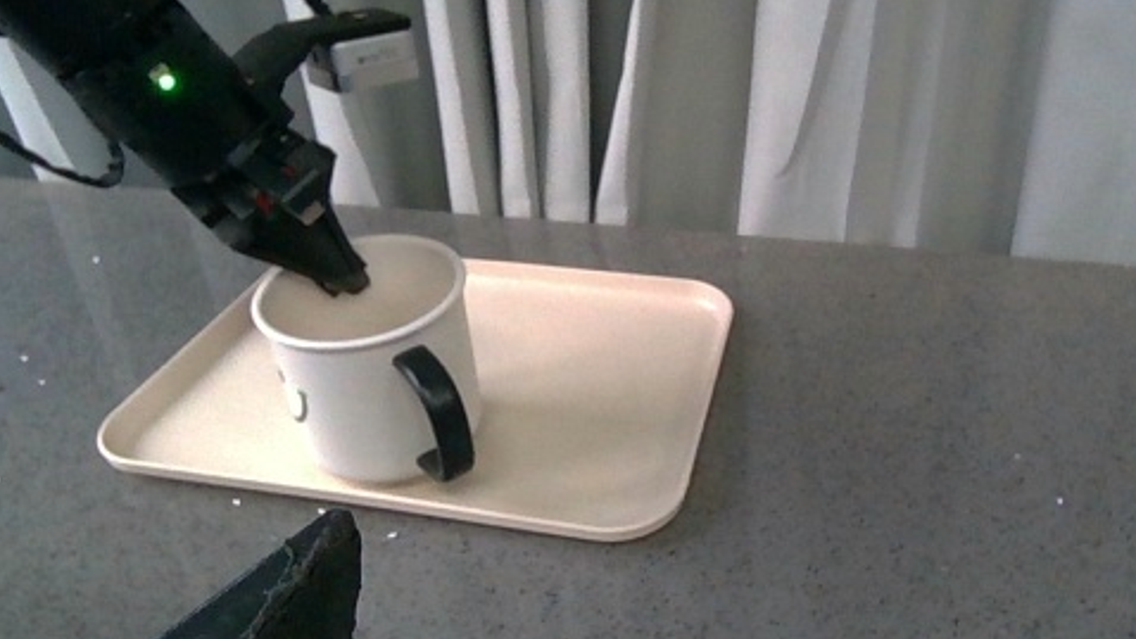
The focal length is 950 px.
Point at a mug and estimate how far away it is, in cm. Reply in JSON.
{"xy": [376, 364], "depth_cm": 39.8}
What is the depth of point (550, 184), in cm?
69.4
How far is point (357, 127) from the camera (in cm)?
70.3
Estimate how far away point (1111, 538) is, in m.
0.430
